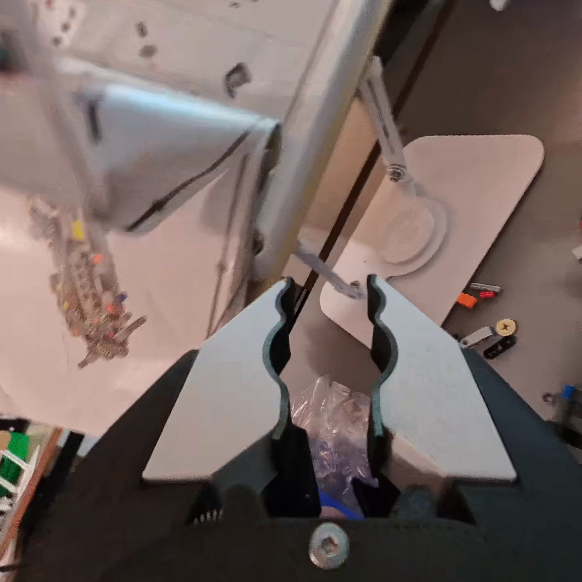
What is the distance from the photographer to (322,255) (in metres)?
0.441

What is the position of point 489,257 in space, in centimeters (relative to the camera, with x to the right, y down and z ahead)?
(16.5, -2.6, 25.7)

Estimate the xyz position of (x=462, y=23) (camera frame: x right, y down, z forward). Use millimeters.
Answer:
(207, -313, 395)

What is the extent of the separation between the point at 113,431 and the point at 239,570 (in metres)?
0.043

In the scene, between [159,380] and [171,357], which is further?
[171,357]

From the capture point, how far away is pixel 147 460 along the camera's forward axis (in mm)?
67

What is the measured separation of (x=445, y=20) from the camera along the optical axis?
16.61 inches

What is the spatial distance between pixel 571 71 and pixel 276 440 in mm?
373

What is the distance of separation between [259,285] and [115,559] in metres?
0.147

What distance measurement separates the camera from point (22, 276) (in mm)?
207

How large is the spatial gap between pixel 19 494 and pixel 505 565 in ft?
7.107

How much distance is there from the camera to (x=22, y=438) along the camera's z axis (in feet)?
6.235

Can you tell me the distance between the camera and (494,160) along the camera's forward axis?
284 millimetres

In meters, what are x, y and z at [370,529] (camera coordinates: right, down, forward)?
(0.012, 0.037, 0.047)

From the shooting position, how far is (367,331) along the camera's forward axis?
325 mm

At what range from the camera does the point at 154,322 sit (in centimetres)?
19.1

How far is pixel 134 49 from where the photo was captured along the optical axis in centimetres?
22.6

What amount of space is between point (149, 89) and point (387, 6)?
15.7 cm

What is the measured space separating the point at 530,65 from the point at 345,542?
1.346 ft
